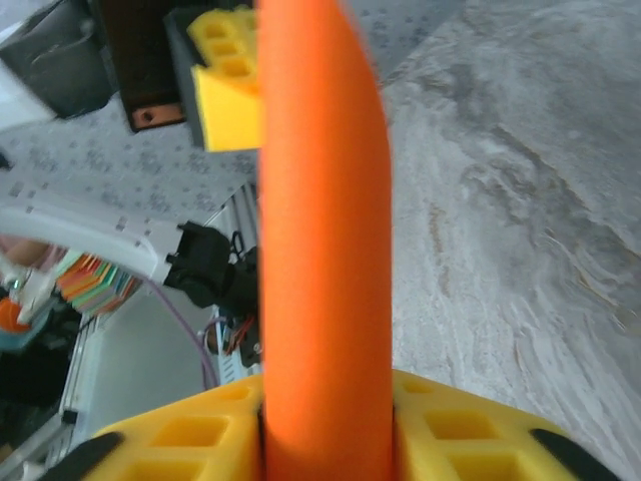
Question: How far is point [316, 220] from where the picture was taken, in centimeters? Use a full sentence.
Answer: The distance between the lens and point [316, 220] is 5.9 centimeters.

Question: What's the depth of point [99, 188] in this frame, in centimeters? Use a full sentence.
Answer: Along the camera's viewing axis, point [99, 188] is 72.3 centimeters out.

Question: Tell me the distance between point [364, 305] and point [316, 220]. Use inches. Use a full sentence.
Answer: The distance from point [364, 305] to point [316, 220] is 0.6 inches.

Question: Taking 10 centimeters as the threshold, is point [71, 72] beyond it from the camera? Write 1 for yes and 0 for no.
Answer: 1

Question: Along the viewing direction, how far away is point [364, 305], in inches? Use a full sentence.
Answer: The depth of point [364, 305] is 2.4 inches.

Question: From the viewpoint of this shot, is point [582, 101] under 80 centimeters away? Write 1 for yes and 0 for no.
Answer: 1

